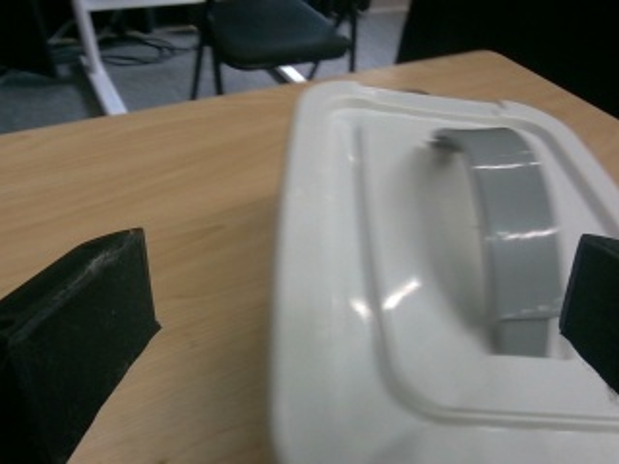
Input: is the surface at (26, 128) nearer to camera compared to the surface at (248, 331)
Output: No
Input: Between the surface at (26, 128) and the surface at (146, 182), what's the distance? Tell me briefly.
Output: Looks like 137.5 centimeters.
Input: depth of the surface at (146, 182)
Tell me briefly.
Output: It's about 37.1 centimeters away.
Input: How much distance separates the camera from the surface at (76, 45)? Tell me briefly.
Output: Close to 181.0 centimeters.
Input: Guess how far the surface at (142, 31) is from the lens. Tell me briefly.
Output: It's 203.6 centimeters away.
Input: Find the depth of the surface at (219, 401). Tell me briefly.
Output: That's 24.7 centimeters.
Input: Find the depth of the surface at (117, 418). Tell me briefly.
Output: 23.5 centimeters, roughly.
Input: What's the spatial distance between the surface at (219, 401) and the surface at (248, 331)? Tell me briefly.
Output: About 4.9 centimeters apart.
